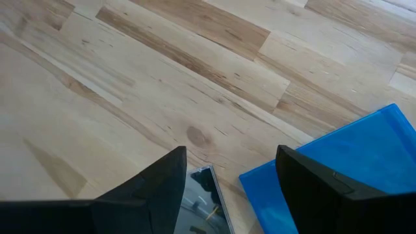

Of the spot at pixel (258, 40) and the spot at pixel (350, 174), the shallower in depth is the spot at pixel (350, 174).
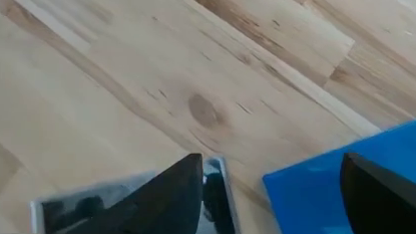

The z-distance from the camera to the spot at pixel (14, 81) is 27.9 cm.
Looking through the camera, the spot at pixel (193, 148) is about 24.2 cm away.
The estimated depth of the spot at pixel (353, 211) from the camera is 9.0 cm.
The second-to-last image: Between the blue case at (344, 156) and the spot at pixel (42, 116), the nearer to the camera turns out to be the blue case at (344, 156).
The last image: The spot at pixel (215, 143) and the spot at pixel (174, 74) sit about 6.3 cm from each other.
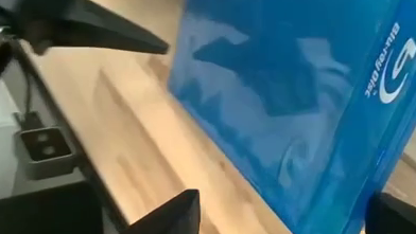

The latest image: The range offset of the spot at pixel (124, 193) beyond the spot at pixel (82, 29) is 14.4 cm.
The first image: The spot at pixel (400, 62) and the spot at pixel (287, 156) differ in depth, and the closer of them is the spot at pixel (287, 156).
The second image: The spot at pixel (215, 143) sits 23.9 cm from the camera.
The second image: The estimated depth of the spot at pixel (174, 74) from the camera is 25.3 cm.
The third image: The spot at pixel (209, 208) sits 25.3 cm from the camera.
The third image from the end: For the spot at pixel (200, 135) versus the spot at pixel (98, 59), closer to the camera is the spot at pixel (200, 135).
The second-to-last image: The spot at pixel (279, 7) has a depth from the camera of 24.5 cm.
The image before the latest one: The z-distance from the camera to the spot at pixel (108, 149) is 25.4 cm.
